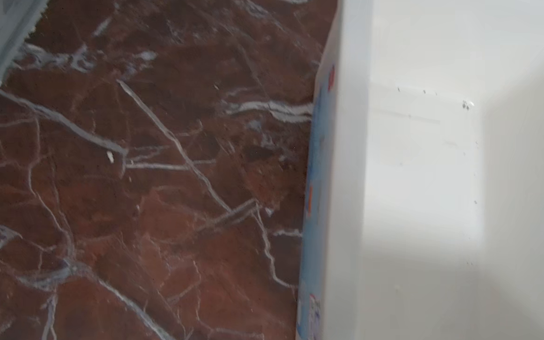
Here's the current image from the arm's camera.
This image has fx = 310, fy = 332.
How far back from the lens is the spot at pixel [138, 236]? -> 26.8 cm
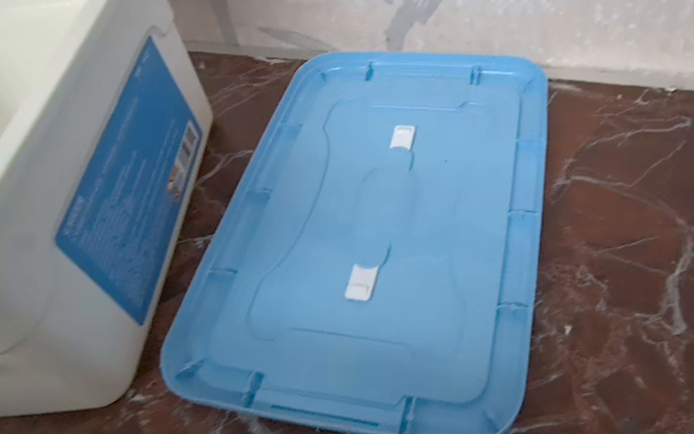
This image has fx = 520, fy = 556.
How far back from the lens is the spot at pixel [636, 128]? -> 41.0 cm
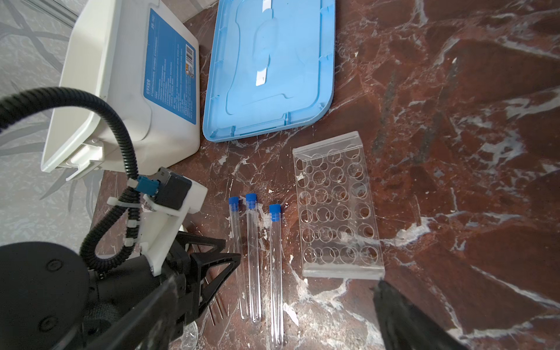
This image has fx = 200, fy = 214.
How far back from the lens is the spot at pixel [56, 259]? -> 11.5 cm
